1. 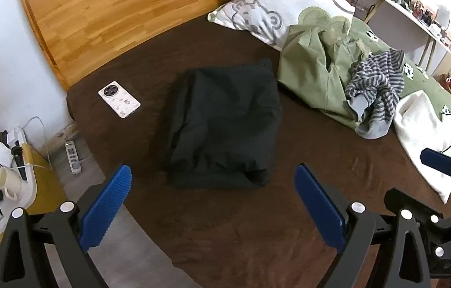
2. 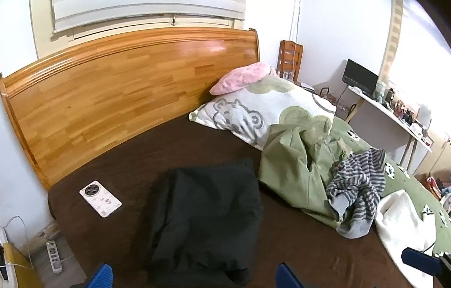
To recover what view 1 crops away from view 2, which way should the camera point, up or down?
up

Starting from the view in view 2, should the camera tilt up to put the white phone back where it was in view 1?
no

